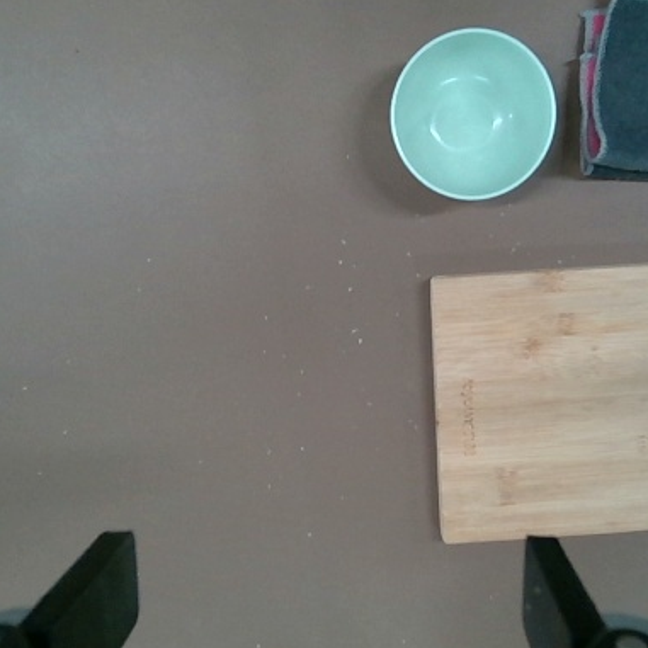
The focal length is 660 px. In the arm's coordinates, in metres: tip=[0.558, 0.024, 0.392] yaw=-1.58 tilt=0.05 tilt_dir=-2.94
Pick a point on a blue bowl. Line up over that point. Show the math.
Blue bowl: at (471, 101)
Spot straight below the gripper: (357, 306)
Gap right in the picture ≈ 0.091 m
Gap up in the picture ≈ 0.163 m
Picture right, in the arm's axes = (cos(yaw), sin(yaw)) = (cos(-1.58), sin(-1.58)) = (-0.009, -1.000)
Picture up, in the arm's axes = (-sin(yaw), cos(yaw)) = (1.000, -0.009)
Move = gap right × picture right + gap up × picture up = 0.091 × (-0.009, -1.000) + 0.163 × (1.000, -0.009) = (0.162, -0.092) m
Target = tip + move = (0.558, 0.024) + (0.162, -0.092) = (0.720, -0.068) m
Length of the move = √(0.162² + (-0.092)²) = 0.186 m
Lined up already (within 0.02 m)? 0.186 ≥ 0.02, so no
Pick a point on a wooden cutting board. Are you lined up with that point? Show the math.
Wooden cutting board: at (570, 369)
Spot straight below the gripper: (357, 306)
Gap right in the picture ≈ 0.178 m
Gap up in the picture ≈ -0.054 m
Picture right, in the arm's axes = (cos(yaw), sin(yaw)) = (cos(-1.58), sin(-1.58)) = (-0.009, -1.000)
Picture up, in the arm's axes = (-sin(yaw), cos(yaw)) = (1.000, -0.009)
Move = gap right × picture right + gap up × picture up = 0.178 × (-0.009, -1.000) + (-0.054) × (1.000, -0.009) = (-0.056, -0.178) m
Target = tip + move = (0.558, 0.024) + (-0.056, -0.178) = (0.502, -0.154) m
Length of the move = √((-0.056)² + (-0.178)²) = 0.187 m
Lined up (within 0.02 m)? 0.187 ≥ 0.02, so no
